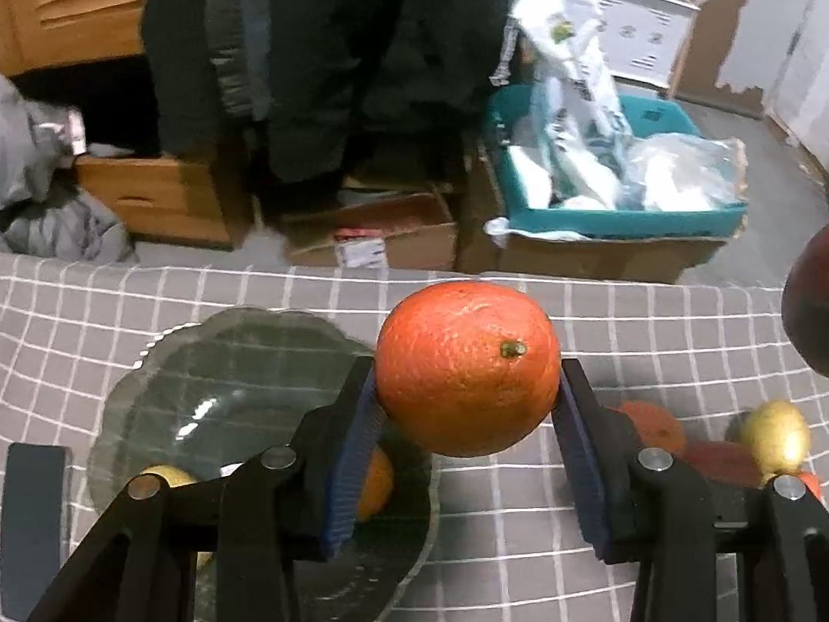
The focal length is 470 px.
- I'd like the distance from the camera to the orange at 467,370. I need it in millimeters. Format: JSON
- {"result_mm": 92}
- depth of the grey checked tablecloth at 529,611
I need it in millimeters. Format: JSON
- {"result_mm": 225}
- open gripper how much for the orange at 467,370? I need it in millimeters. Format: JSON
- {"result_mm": 41}
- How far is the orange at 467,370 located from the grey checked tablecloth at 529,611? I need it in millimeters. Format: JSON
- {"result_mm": 245}
